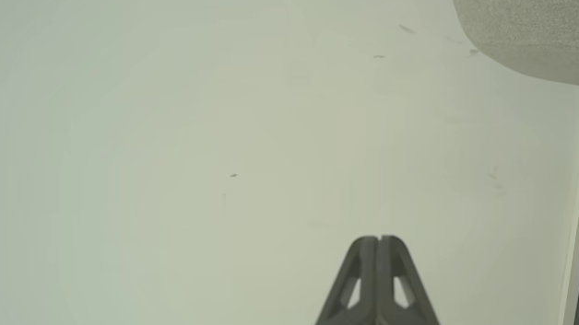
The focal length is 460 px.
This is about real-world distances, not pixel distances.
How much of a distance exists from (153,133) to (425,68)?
14.90 inches

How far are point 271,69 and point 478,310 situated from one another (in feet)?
1.677

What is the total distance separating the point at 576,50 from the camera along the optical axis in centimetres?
24.8

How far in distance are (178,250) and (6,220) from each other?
0.235 meters

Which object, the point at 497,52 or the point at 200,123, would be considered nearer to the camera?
the point at 497,52

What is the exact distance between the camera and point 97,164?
26.92 inches

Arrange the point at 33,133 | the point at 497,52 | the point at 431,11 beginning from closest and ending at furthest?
the point at 497,52 → the point at 431,11 → the point at 33,133

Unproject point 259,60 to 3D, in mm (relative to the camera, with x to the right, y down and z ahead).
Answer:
(-36, -131, 628)

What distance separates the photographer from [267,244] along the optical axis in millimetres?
700

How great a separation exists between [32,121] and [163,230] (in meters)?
0.213

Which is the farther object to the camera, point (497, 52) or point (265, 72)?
point (265, 72)

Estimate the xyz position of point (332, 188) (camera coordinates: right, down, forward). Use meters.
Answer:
(0.062, 0.037, 0.666)

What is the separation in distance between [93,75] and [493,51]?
49.8 cm

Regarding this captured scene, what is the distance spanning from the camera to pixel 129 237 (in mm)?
710

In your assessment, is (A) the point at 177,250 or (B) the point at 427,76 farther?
(A) the point at 177,250

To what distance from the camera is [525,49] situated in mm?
322

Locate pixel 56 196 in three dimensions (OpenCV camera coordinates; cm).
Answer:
(-32.1, 5.2, 70.0)

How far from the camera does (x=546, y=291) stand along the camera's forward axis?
0.673 m

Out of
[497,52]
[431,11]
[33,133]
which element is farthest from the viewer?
[33,133]

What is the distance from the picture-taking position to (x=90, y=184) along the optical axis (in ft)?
2.268

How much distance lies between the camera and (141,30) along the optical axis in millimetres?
632

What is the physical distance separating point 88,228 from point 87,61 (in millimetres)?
234

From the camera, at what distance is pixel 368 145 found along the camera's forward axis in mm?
643
